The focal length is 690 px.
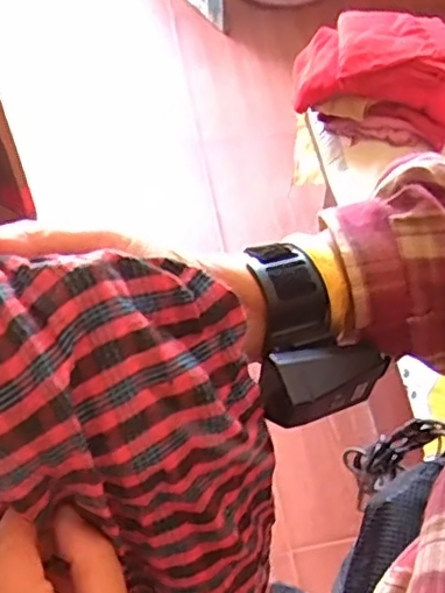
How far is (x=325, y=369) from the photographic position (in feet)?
1.118

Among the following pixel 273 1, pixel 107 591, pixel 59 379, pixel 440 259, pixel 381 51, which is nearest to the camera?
pixel 59 379

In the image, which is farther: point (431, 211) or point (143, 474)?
point (431, 211)

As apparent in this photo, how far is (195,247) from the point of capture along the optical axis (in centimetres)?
201.8

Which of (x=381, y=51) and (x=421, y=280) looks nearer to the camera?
(x=421, y=280)

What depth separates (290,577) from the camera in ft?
4.486

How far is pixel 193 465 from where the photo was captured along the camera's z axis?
0.294m

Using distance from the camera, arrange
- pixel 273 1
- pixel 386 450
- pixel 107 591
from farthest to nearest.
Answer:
pixel 273 1, pixel 386 450, pixel 107 591

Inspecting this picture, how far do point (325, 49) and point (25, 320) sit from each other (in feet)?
4.178

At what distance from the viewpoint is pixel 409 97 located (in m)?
1.326

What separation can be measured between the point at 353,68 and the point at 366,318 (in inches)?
41.05

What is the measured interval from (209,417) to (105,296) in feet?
0.220

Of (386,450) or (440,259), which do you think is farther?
(386,450)

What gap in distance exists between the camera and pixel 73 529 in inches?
11.28

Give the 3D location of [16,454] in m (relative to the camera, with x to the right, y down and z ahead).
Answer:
(-0.074, 0.057, 0.253)

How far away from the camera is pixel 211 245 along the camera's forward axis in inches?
75.65

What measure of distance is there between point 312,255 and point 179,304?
0.316 ft

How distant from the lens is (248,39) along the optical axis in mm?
2433

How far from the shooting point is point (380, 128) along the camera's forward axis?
53.77 inches

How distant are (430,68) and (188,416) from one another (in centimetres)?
119.4

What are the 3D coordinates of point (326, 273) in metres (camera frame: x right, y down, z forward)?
(0.054, -0.012, 0.356)

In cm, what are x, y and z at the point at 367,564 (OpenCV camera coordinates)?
(9.4, 17.4, 43.0)

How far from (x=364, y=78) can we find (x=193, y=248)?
835 mm
